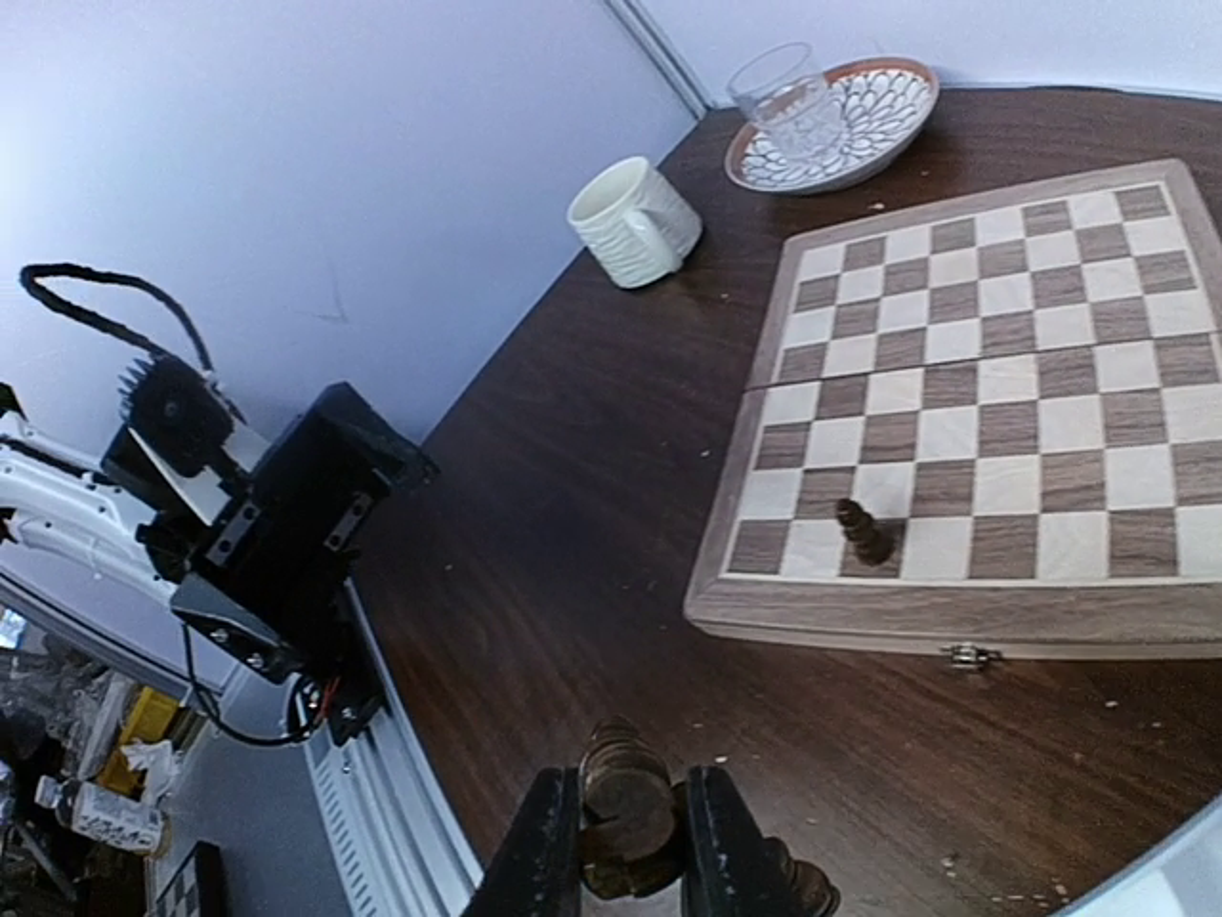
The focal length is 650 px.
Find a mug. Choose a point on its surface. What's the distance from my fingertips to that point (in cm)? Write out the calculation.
Where the fingertips would meet: at (630, 800), depth ≈ 9.2 cm
Mug: at (631, 218), depth ≈ 50.9 cm
Forward = object depth − fingertip depth = 50.9 − 9.2 = 41.7 cm
Right of the fingertips ≈ 0.7 cm
Down from the fingertips ≈ -24.7 cm
Distance = √(forward² + right² + down²) = √(41.7² + 0.7² + (-24.7)²) = 48.5 cm
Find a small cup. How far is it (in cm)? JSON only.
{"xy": [783, 94], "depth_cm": 45.8}
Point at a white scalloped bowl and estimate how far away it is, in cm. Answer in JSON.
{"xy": [884, 94], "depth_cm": 49.5}
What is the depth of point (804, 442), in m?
0.34
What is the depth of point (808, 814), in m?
0.25
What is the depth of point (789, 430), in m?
0.35
